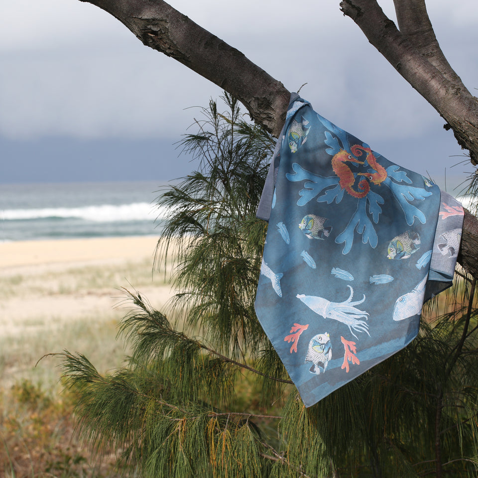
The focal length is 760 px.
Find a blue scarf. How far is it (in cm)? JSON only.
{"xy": [347, 253], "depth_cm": 167.1}
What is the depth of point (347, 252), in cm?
167.1
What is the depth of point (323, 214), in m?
1.685
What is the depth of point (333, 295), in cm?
165.9
